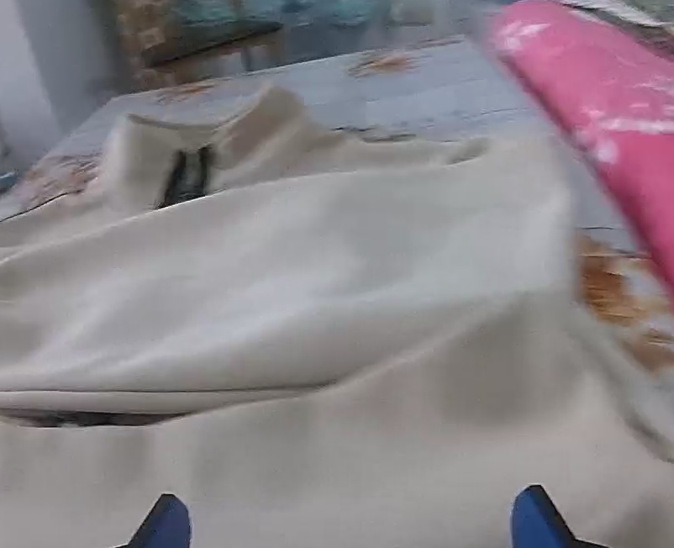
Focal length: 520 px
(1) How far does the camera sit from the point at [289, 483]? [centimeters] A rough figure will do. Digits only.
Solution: 18
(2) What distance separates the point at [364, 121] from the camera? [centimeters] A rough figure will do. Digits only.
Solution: 47
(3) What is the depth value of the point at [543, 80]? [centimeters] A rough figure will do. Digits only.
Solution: 51
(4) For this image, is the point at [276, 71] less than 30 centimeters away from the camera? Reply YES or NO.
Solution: NO
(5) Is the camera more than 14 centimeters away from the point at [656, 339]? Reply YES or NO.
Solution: YES
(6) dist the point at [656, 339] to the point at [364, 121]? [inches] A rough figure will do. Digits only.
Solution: 13
